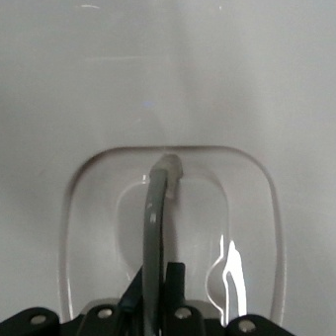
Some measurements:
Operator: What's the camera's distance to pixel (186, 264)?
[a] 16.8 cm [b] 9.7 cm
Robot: [a]
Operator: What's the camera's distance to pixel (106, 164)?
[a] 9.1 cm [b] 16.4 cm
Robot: [b]
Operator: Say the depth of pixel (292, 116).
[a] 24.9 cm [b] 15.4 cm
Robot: [b]
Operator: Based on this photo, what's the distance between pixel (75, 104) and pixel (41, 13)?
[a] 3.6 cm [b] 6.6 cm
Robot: [a]
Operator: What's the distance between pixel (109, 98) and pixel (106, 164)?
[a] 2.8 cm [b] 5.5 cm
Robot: [a]
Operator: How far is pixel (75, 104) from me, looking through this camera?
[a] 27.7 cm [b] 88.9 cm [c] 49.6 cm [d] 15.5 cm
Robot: [d]
